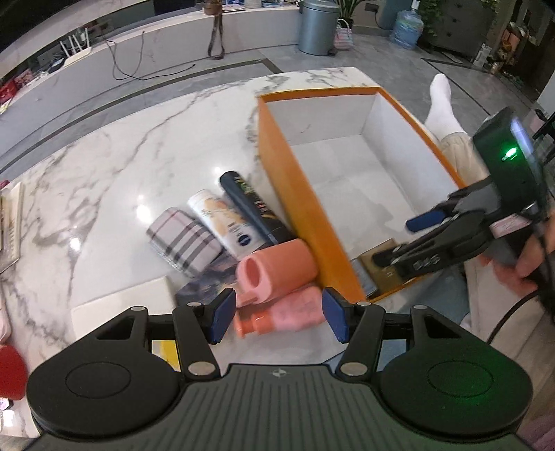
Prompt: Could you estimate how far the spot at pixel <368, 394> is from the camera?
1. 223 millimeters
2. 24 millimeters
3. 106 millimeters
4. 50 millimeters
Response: 4.

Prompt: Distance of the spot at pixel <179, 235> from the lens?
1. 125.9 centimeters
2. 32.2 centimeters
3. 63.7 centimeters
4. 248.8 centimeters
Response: 2.

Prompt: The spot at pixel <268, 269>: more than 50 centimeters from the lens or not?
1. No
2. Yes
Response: 1.

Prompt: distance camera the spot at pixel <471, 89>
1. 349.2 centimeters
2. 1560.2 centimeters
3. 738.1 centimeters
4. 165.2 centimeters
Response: 4.

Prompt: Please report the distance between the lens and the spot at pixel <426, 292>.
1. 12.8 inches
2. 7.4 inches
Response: 1.

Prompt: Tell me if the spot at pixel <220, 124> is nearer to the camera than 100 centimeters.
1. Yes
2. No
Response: 1.

